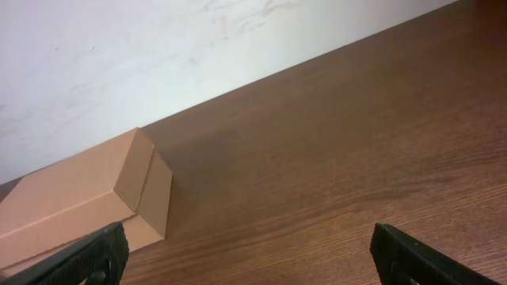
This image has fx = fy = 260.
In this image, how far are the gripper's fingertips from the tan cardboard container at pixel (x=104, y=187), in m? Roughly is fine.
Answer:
0.24 m
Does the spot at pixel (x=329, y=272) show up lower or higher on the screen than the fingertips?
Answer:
lower
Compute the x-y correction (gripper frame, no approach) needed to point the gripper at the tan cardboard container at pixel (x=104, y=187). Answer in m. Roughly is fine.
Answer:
0.16 m left / 0.09 m down
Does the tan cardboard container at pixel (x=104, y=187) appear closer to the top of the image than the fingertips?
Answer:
yes
